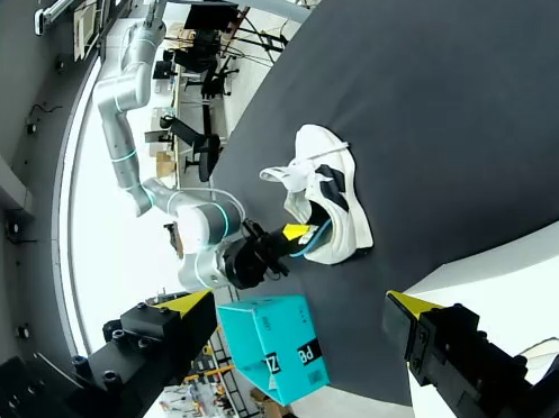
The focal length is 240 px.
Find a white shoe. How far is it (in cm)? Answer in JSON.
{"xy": [318, 178], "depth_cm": 42.1}
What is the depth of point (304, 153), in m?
0.467
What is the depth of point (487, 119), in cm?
23.3
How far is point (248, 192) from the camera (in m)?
0.852
